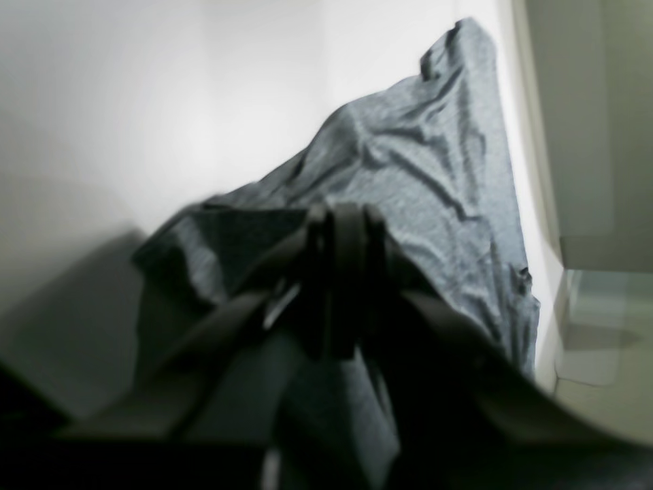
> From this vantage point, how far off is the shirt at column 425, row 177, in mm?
390 millimeters
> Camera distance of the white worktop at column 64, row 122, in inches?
6.8 inches
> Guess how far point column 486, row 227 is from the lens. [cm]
48.9 centimeters
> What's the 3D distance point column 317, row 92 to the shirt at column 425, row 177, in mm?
159 millimeters
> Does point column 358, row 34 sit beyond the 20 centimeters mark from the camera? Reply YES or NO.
YES
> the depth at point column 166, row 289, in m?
0.192 meters
